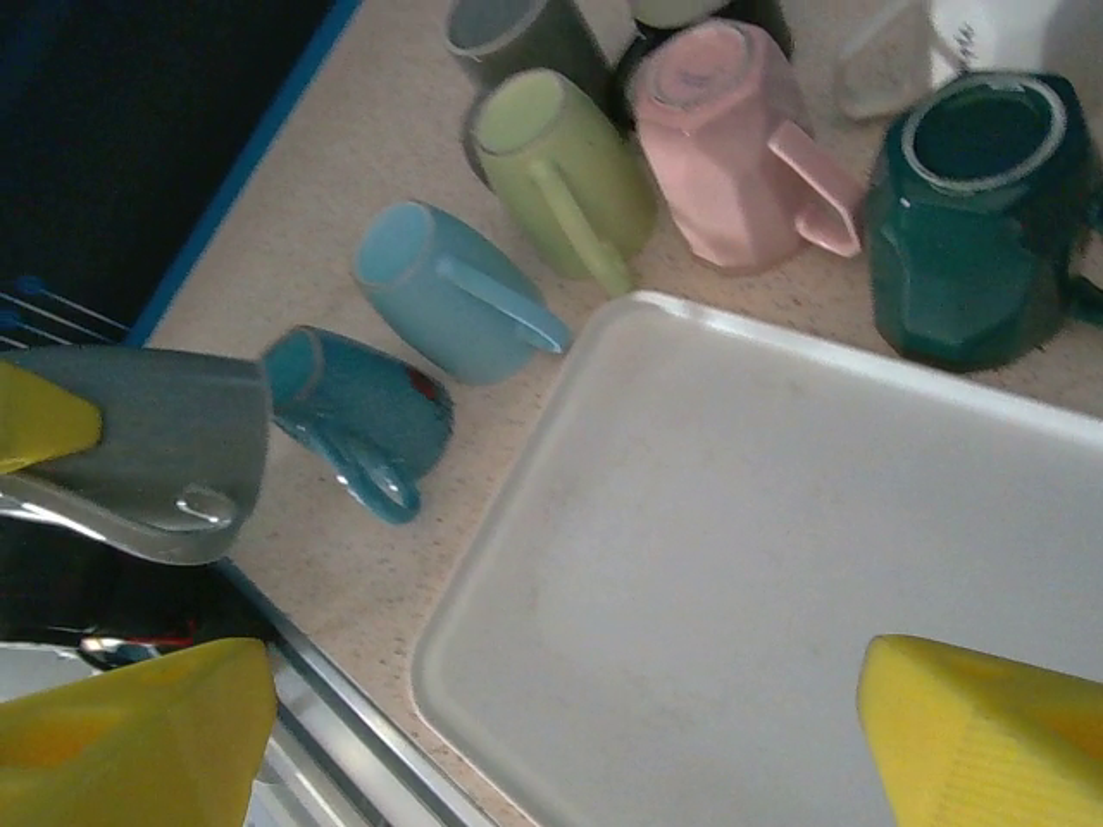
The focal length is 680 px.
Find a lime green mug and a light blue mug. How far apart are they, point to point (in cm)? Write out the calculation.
Lime green mug: at (560, 167), depth: about 35.0 cm
Light blue mug: at (442, 285), depth: about 35.9 cm
Difference across the image: about 8.7 cm
Depth difference = 35.9 - 35.0 = 0.9 cm
Straight-line distance = sqrt(difference across the image^2 + depth difference^2) = sqrt(8.7^2 + 0.9^2) = 8.7 cm
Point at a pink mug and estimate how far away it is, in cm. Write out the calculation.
Location: (752, 190)
Edges: (671, 41), (796, 251)
Size in the image = sqrt((796 - 671)^2 + (251 - 41)^2) = 244 px
Actual size: about 12.3 cm
Distance = focal length * actual size / size in the image = 680 * 12.3 / 244 = 34.3 cm
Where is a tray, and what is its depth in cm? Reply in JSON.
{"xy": [741, 498], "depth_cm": 33.3}
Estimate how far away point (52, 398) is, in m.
0.236
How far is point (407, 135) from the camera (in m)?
0.571
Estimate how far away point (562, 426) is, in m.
0.396
